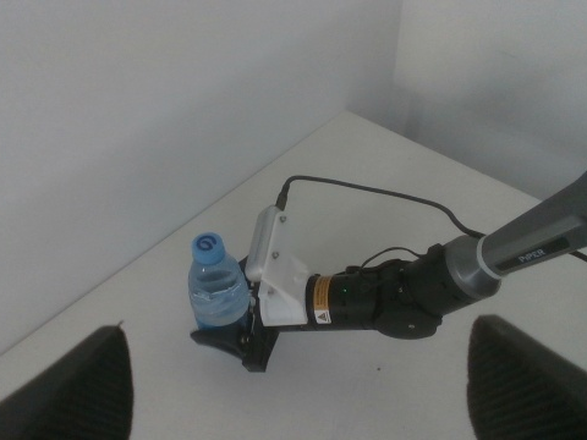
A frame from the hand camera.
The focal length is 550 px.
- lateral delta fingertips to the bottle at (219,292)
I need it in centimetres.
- 6.5cm left
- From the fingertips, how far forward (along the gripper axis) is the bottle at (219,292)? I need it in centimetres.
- 39.4cm
